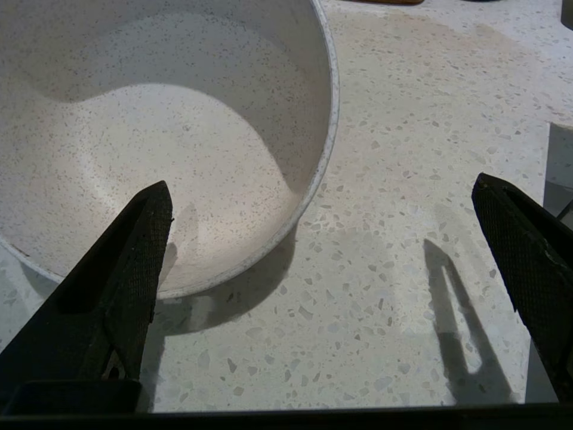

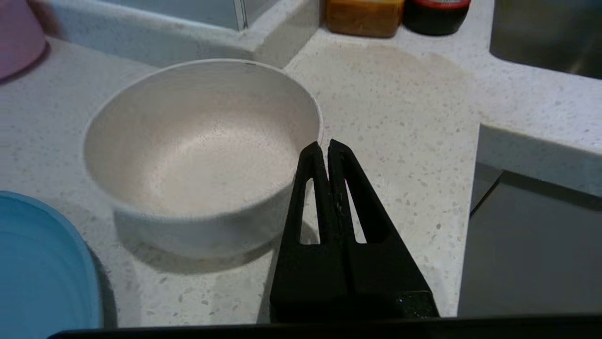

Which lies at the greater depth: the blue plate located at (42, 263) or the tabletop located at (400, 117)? The tabletop.
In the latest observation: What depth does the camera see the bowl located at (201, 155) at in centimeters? About 20.4 centimetres.
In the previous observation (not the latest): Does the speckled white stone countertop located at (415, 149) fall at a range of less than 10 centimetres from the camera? No.
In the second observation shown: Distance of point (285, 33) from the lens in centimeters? About 25.9 centimetres.
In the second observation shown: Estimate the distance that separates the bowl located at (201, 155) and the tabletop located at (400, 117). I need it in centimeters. About 14.9 centimetres.
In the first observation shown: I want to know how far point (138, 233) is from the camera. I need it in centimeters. About 10.5 centimetres.
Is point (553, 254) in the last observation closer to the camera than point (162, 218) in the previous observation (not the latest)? No.
